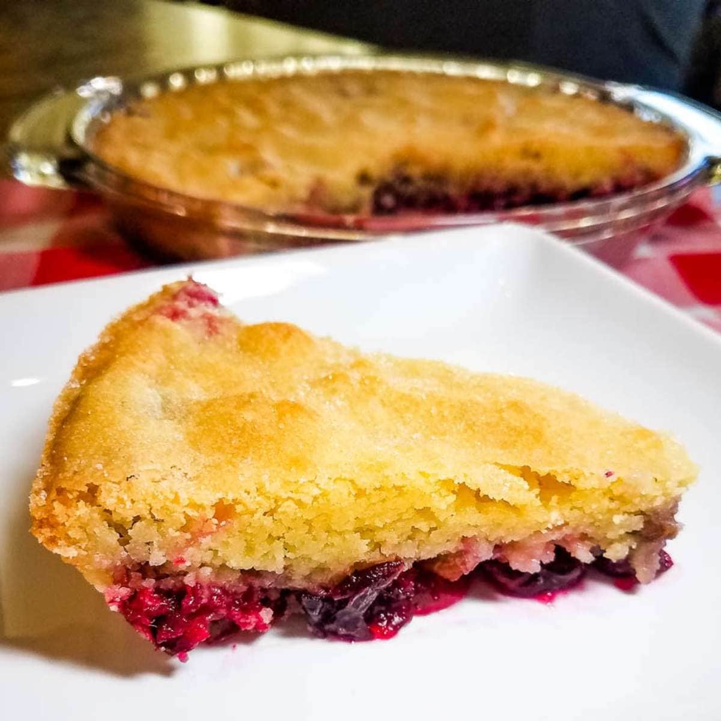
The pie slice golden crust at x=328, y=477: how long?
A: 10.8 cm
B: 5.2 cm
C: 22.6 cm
A

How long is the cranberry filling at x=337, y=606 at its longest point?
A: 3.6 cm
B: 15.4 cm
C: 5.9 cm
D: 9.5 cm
D

